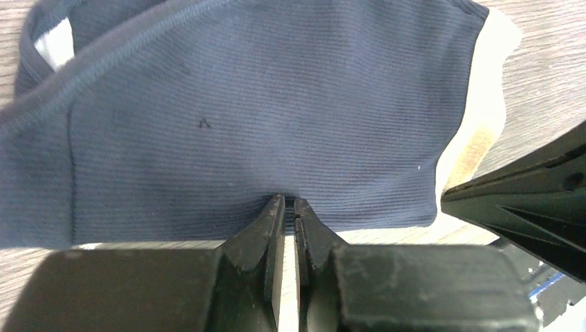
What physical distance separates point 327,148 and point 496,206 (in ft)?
0.316

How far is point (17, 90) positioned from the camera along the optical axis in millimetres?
106

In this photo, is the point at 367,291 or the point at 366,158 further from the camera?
the point at 366,158

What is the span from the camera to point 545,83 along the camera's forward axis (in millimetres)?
234

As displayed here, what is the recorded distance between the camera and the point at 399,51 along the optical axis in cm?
17.0

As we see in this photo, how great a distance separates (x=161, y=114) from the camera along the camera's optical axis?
124mm

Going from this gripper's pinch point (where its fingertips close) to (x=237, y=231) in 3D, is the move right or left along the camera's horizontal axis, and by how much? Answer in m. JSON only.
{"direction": "left", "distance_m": 0.024}

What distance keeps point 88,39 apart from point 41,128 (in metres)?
0.038

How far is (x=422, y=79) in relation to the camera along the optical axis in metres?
0.178

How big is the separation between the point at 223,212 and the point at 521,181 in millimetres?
144

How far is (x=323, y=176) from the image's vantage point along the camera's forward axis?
0.156 m

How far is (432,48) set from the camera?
0.583ft

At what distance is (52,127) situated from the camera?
4.30 inches

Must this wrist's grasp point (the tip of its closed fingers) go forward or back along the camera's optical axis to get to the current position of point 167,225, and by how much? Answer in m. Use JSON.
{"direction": "back", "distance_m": 0.020}

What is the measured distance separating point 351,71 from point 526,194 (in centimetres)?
10.2

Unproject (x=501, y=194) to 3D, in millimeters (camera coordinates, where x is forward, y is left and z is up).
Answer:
(150, -106, -13)

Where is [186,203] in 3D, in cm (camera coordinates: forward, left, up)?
(13.0, 4.6, -1.5)

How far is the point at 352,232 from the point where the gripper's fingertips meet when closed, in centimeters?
4.9

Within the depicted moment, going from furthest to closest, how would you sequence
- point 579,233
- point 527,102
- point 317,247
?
point 527,102 > point 579,233 > point 317,247

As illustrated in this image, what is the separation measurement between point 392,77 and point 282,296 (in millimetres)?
138

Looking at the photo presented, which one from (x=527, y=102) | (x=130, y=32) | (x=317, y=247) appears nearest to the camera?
(x=317, y=247)

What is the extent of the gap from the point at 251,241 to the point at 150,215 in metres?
0.062

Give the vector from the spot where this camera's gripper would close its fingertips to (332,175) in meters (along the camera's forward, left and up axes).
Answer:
(0.009, -0.024, 0.014)

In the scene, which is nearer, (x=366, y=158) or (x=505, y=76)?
(x=366, y=158)

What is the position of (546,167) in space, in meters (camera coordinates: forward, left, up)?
(0.137, -0.118, 0.000)

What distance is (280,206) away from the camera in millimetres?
129

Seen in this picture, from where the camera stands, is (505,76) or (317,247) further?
(505,76)
